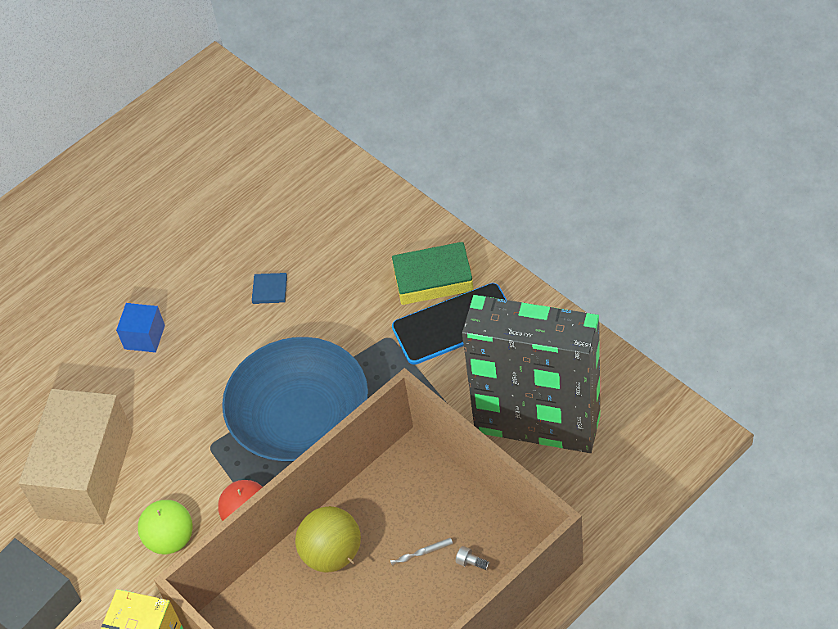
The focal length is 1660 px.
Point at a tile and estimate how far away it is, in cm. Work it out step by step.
Position in the image: (269, 288)
Edges: (253, 288), (286, 288)
Span in pixels = 286 - 253 = 33 px
True span: about 4.6 cm
Depth = focal length * true span / span in pixels = 1660 * 4.6 / 33 = 231.4 cm
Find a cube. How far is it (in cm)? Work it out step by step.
Position in the image: (141, 328)
Edges: (117, 325), (163, 330)
Span in pixels = sqrt((163 - 117)^2 + (330 - 325)^2) = 46 px
True span: about 6.3 cm
Depth = focal length * true span / span in pixels = 1660 * 6.3 / 46 = 227.3 cm
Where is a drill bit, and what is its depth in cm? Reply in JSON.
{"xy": [424, 550], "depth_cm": 203.6}
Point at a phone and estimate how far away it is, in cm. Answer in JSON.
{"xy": [438, 326], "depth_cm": 223.0}
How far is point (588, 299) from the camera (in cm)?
318.8
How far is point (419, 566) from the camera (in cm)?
203.2
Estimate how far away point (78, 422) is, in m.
2.098
